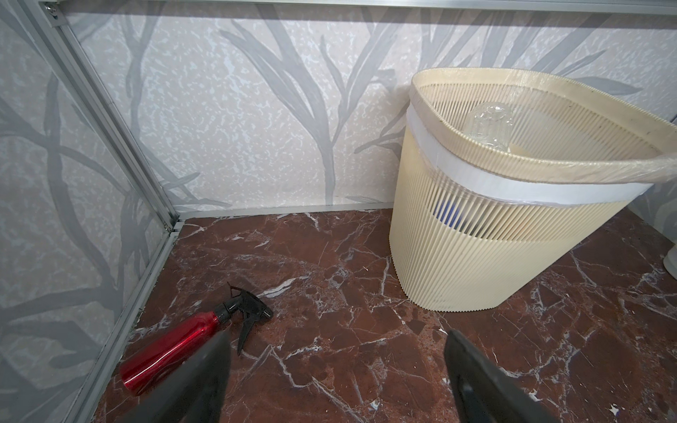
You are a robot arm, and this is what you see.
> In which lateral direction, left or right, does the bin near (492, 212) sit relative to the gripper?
right
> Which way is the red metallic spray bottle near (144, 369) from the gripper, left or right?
left
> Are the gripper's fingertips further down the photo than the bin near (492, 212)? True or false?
true
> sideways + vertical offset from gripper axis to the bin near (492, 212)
15.9 centimetres right, 2.1 centimetres down
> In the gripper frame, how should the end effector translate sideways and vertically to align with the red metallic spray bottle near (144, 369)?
24.9 centimetres left, 22.3 centimetres down
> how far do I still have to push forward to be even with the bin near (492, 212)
15.0 centimetres
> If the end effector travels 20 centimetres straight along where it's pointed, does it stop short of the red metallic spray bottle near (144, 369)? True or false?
false
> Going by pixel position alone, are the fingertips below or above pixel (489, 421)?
above
